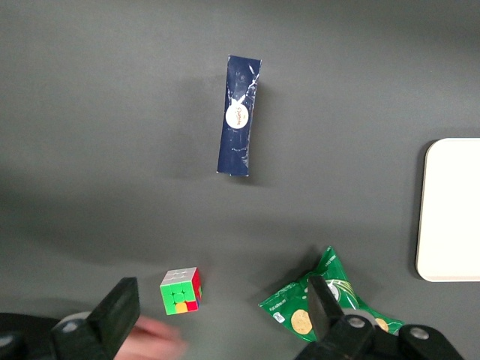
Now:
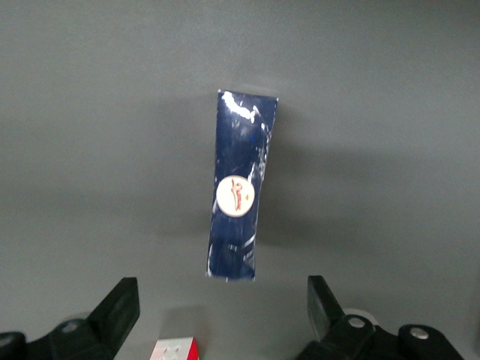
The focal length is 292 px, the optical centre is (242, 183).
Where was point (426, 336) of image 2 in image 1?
on the gripper
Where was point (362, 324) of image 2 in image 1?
on the gripper
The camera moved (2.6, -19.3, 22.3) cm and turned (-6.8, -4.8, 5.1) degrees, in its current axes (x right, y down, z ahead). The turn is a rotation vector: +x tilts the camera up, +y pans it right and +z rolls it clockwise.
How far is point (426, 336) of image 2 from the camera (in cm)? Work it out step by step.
Same point in image 1: it moves with the camera, so can't triangulate
Estimated depth ≈ 9.2 cm
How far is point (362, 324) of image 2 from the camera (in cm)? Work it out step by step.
Same point in image 1: it moves with the camera, so can't triangulate
Estimated depth ≈ 10.1 cm
